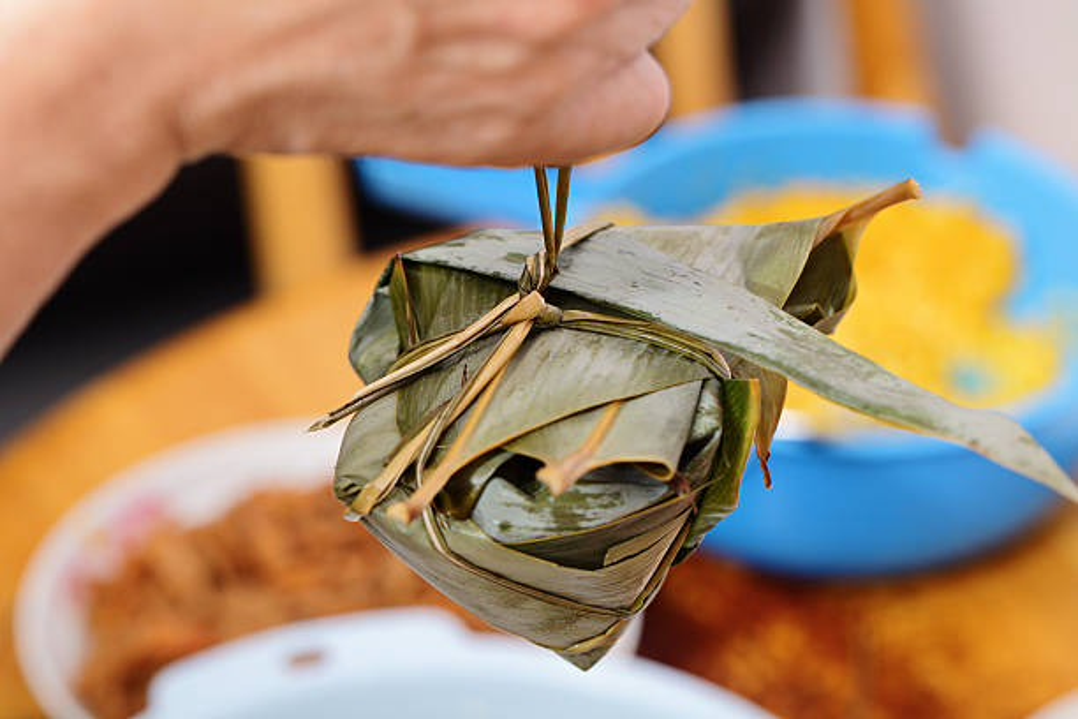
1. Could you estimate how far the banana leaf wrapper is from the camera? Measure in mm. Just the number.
319
